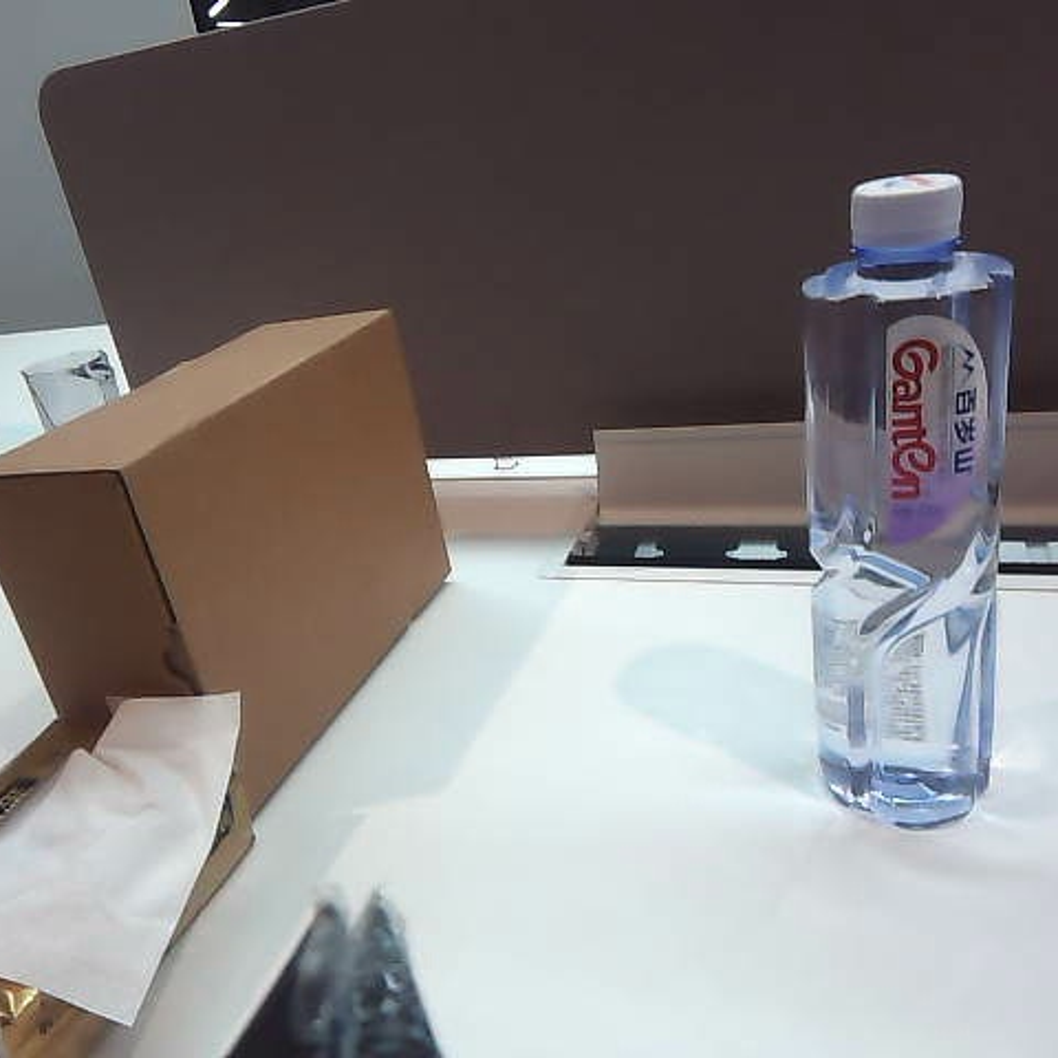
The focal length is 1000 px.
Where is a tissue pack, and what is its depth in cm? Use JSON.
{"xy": [47, 882], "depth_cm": 35.4}
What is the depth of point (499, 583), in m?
0.628
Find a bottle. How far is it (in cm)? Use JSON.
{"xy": [904, 508], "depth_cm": 32.8}
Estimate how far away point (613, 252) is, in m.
0.651
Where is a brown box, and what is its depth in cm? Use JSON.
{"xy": [223, 508], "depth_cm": 42.9}
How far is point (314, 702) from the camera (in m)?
0.495
